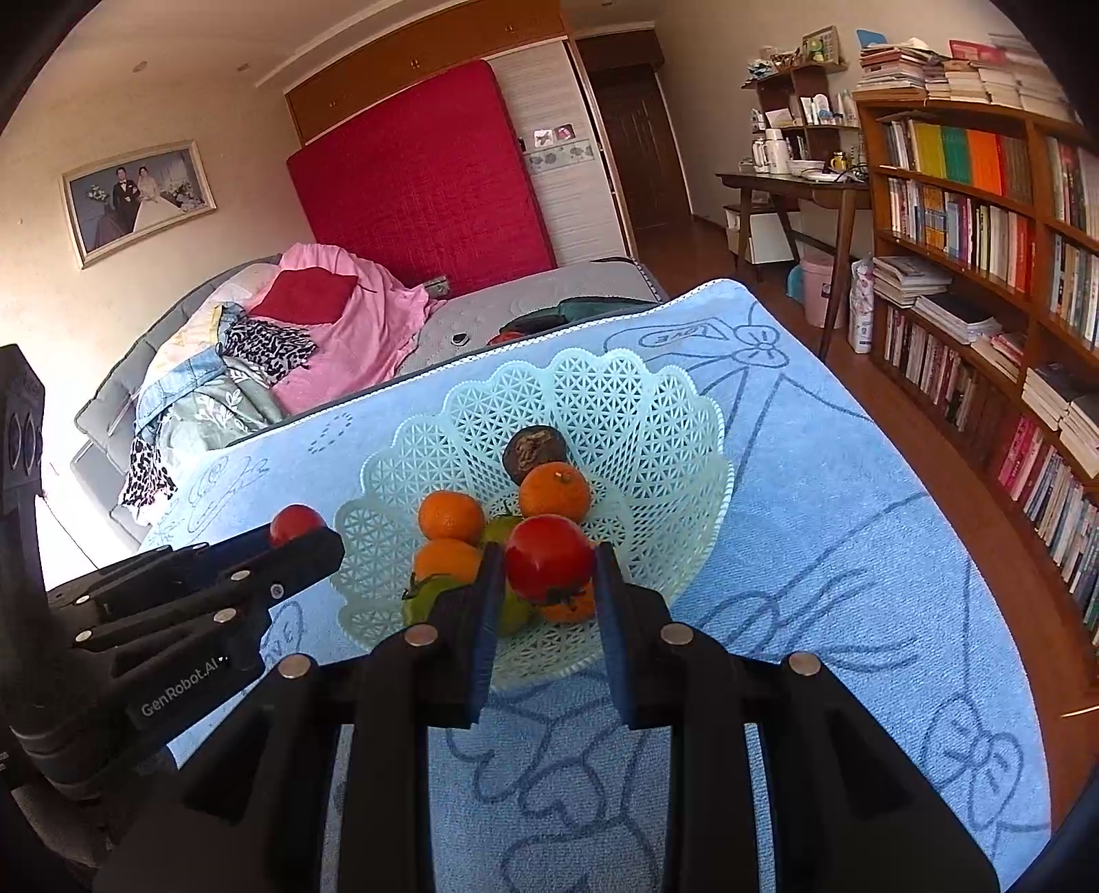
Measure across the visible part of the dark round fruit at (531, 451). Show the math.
Real size ~ 4.2 cm
Edge pixels: (503, 465), (563, 436)
Size in pixels = sqrt((563 - 503)**2 + (465 - 436)**2) = 67 px
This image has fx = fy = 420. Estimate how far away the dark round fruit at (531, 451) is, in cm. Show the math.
Depth = focal length * real size / size in pixels = 420 * 4.2 / 67 = 26.3 cm
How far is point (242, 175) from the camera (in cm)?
192.4
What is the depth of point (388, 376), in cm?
150.4
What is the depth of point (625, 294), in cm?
155.0
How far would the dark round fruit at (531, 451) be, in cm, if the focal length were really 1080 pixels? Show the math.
Depth = focal length * real size / size in pixels = 1080 * 4.2 / 67 = 67.7 cm
